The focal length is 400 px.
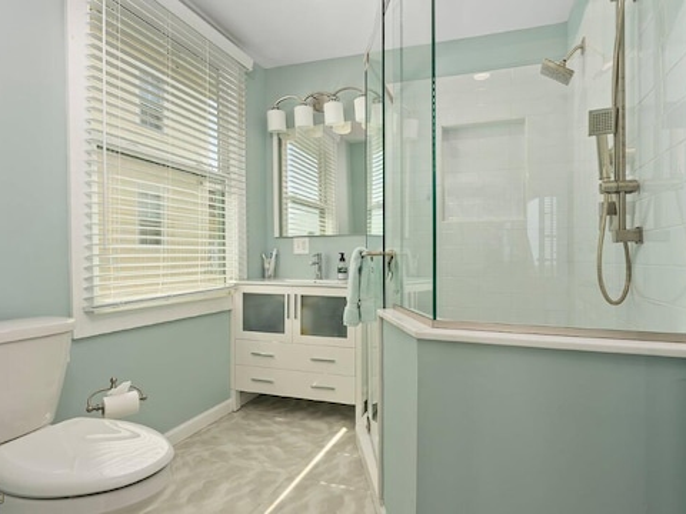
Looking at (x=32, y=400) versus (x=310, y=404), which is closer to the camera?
(x=32, y=400)

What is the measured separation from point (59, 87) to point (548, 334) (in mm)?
2034

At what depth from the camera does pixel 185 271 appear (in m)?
2.33

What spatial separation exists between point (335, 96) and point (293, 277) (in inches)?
51.6

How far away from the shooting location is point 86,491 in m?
1.08

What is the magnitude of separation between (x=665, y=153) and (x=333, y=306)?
180 cm

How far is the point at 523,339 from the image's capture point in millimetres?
986

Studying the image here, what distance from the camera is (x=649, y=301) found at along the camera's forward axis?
101cm

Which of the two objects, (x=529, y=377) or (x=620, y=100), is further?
(x=620, y=100)

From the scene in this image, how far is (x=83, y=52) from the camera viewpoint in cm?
179

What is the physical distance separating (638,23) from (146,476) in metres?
1.92

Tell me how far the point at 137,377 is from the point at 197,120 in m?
1.46

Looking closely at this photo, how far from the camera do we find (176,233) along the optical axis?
90.3 inches

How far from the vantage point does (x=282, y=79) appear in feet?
9.88

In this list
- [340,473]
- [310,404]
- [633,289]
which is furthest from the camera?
[310,404]

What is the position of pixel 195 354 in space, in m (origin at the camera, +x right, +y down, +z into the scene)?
(-0.84, 0.56, 2.37)

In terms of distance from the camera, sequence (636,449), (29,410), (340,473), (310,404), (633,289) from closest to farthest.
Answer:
(636,449) < (633,289) < (29,410) < (340,473) < (310,404)

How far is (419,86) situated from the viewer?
4.69 ft

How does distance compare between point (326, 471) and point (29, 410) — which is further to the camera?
point (326, 471)

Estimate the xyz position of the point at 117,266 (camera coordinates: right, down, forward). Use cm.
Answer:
(-102, 4, 191)

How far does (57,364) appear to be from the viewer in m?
1.50

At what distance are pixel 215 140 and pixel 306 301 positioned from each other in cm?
116

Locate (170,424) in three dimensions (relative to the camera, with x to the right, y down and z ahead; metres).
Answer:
(-0.90, 0.89, 2.19)
